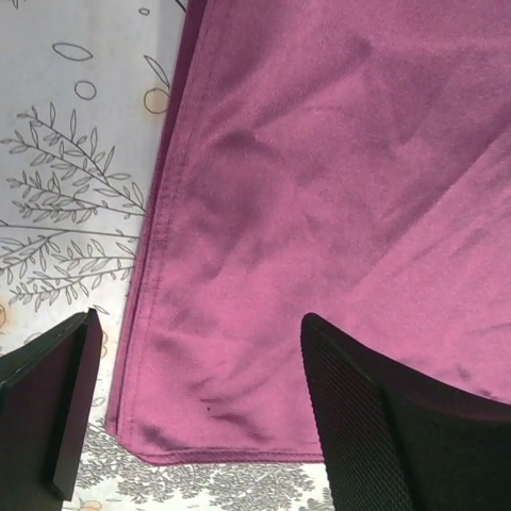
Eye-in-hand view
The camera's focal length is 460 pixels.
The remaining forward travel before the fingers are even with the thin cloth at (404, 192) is 2.0 in.
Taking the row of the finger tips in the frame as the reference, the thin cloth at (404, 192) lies above it.
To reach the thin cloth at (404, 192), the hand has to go right.
